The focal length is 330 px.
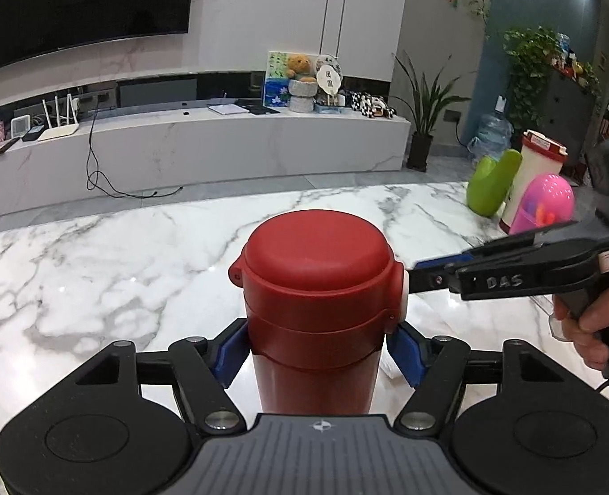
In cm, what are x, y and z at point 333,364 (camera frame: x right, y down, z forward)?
(1.0, 4.1, 11.2)

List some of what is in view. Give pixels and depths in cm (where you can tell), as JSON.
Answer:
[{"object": "white canister", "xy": [536, 168]}, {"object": "white marble bench", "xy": [96, 267], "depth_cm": 35.1}, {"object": "red flask", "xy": [315, 302], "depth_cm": 9.9}]

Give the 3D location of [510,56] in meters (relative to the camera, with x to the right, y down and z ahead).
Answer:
(1.533, -1.443, 1.854)

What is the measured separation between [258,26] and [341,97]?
572 millimetres

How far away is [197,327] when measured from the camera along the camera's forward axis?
0.996 feet

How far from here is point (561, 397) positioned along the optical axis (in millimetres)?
54

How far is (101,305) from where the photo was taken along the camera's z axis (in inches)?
12.02

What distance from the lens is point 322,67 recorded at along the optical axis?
1.520m

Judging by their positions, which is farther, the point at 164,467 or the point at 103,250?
the point at 103,250

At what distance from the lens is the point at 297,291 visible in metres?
0.100

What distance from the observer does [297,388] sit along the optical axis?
0.122 metres

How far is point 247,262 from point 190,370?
4.3 cm

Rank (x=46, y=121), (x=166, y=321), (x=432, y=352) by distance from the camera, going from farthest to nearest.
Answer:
(x=46, y=121) → (x=166, y=321) → (x=432, y=352)

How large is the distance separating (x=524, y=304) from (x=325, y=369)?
38.2 cm

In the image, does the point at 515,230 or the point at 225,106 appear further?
the point at 225,106

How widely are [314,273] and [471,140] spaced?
2.552m

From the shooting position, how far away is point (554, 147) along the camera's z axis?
40.9cm

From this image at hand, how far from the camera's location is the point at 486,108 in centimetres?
209.3
